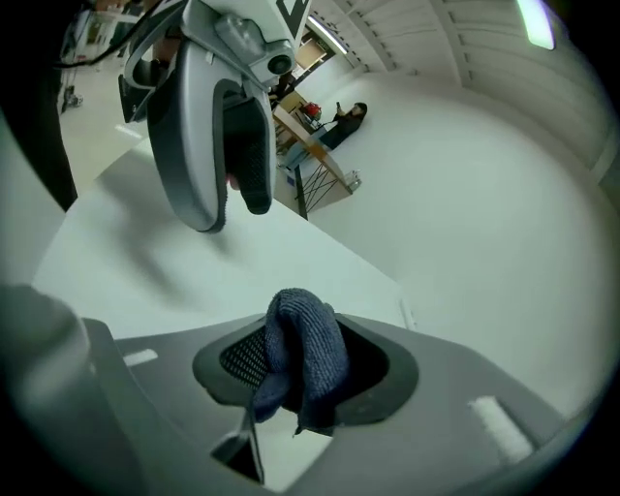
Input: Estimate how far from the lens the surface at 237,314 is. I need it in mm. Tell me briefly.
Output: The camera is 145 mm from the surface at 237,314.
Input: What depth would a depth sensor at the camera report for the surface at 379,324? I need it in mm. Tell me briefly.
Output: Approximately 80 mm.
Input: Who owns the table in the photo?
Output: Can't tell from the photo.
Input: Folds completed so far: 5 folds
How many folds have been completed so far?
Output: So far, 5 folds have been completed.
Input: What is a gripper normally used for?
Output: A gripper is normally used to grasp and hold objects so they can be moved.
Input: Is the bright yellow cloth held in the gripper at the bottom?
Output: The cloth in the gripper at the bottom is dark blue, not bright yellow.
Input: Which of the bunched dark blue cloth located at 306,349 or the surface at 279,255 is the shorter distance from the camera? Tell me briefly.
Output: The bunched dark blue cloth located at 306,349 is closer to the camera.
